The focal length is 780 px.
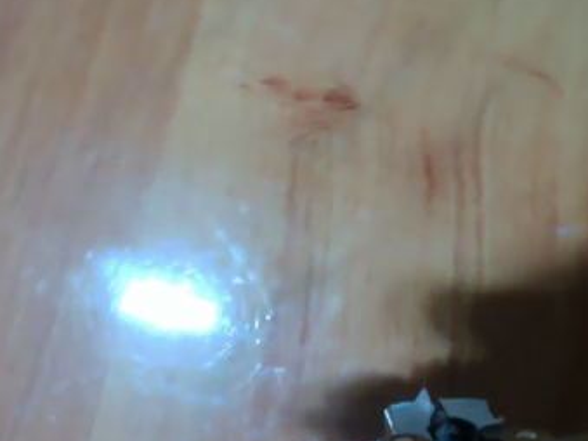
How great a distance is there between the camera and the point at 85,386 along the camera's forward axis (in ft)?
1.28

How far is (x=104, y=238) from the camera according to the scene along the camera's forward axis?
0.40 meters

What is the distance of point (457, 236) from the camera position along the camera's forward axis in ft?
1.32

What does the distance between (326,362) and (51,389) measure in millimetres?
138

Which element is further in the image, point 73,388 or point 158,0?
point 158,0

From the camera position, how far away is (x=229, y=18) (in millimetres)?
416

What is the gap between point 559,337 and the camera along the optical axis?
0.40 metres

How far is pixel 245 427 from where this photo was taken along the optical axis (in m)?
0.39

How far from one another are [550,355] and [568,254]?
5.2 cm

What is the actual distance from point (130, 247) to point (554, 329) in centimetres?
22.0

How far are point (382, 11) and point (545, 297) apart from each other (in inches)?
6.75

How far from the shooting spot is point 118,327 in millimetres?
395

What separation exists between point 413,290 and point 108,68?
0.639 ft

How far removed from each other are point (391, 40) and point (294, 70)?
5.4cm

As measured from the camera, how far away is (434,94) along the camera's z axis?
41.3 cm

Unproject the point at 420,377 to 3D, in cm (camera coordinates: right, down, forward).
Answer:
(6.4, 8.0, 39.5)

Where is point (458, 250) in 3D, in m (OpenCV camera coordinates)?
(0.085, 0.016, 0.403)

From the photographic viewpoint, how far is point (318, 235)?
1.321ft

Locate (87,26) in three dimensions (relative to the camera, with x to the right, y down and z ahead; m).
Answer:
(-0.107, -0.100, 0.414)
